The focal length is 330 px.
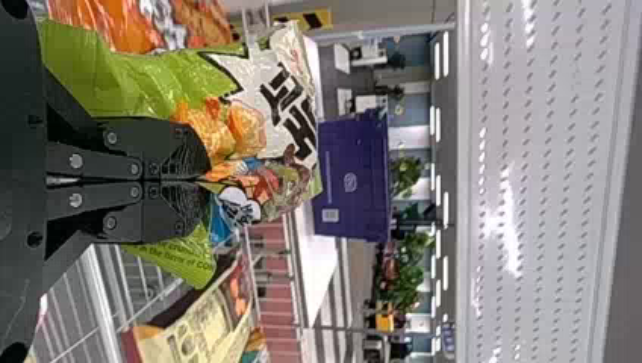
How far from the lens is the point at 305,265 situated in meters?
1.316

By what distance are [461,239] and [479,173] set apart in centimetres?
9.6

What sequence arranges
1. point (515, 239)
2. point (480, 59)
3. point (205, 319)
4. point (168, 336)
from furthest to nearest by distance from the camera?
point (515, 239)
point (480, 59)
point (205, 319)
point (168, 336)

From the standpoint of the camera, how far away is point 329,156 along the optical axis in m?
1.341

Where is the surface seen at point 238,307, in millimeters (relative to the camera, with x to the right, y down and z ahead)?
(-110, 171, 437)

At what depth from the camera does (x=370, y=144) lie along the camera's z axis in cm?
127.5

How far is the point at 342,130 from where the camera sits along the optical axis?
129.6cm

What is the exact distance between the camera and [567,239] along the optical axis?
1.412 ft

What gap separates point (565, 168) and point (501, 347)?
0.904ft

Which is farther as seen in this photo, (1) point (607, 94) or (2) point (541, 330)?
(2) point (541, 330)

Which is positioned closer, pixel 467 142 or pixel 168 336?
pixel 168 336

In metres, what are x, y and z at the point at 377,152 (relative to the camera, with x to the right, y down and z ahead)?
(0.219, -0.109, 1.274)

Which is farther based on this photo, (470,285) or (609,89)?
(470,285)

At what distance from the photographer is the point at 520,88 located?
39.8 centimetres

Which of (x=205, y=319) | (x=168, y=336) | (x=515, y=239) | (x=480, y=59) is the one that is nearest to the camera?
(x=168, y=336)

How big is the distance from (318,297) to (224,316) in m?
1.150

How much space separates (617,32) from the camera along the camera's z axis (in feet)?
1.203

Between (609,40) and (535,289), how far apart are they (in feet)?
1.066

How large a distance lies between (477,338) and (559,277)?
0.472ft

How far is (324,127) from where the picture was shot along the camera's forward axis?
4.316 feet

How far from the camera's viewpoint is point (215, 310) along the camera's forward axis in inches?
15.12

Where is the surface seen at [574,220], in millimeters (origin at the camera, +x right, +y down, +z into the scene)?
(330, 52, 423)

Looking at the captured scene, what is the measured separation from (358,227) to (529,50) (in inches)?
41.45
